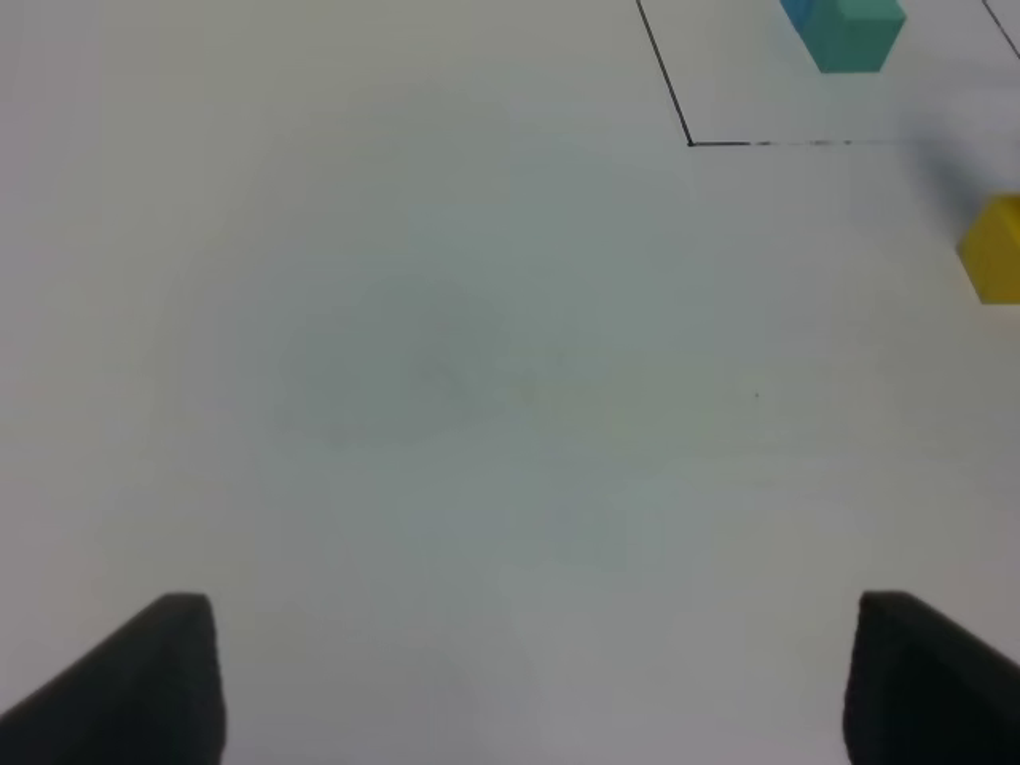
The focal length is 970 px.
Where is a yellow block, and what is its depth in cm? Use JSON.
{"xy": [990, 247], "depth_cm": 48.5}
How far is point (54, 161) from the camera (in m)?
0.486
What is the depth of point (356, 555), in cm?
36.7
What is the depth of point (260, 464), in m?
0.388
